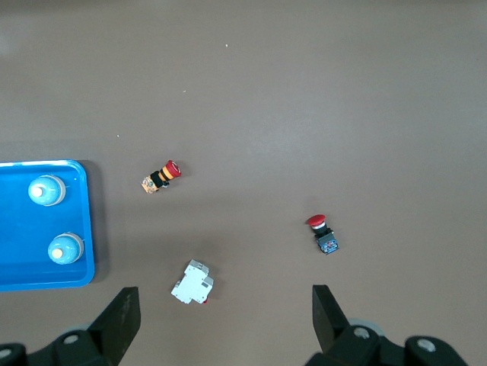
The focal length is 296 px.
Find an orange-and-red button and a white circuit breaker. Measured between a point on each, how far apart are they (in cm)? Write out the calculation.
Orange-and-red button: pixel (161, 177), depth ≈ 59.6 cm
White circuit breaker: pixel (193, 281), depth ≈ 60.5 cm
Gap in the image plane ≈ 22.2 cm
Depth gap = 60.5 − 59.6 = 0.9 cm
Distance = √(gap in the image plane² + depth gap²) = √(22.2² + 0.9²) = 22.2 cm
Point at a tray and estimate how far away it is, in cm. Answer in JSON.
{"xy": [23, 228], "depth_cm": 62.7}
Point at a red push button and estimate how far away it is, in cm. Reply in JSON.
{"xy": [323, 232], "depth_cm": 61.1}
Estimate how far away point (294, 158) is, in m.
0.62
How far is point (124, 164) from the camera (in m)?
0.62
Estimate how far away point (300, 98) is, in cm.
61.3
